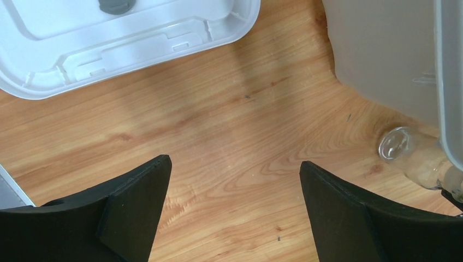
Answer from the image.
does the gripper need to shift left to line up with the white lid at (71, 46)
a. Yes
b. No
a

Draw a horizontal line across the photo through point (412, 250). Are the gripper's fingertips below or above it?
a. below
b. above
b

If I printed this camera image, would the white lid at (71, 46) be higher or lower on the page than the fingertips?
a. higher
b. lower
a

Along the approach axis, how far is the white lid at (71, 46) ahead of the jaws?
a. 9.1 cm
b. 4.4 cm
a

